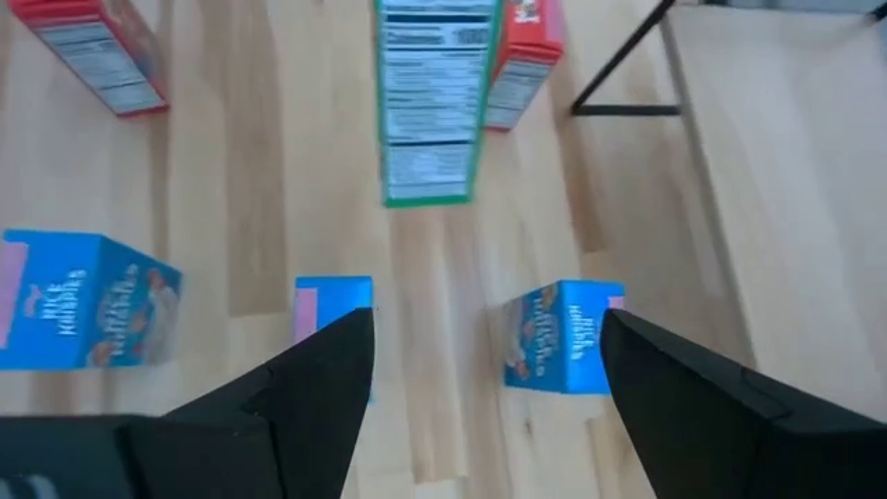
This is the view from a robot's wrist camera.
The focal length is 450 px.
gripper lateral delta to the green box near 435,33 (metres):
0.015 to the left
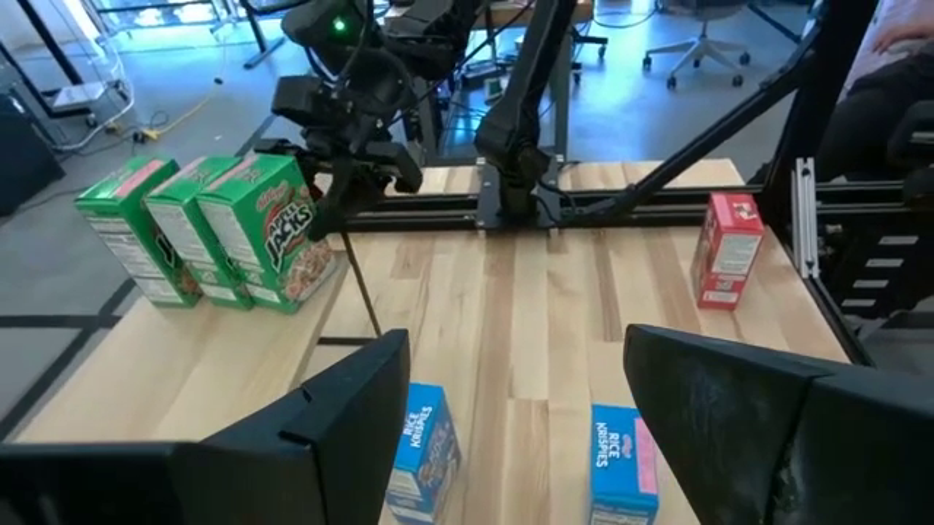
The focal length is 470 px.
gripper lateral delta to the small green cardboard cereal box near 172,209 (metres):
0.239 to the left
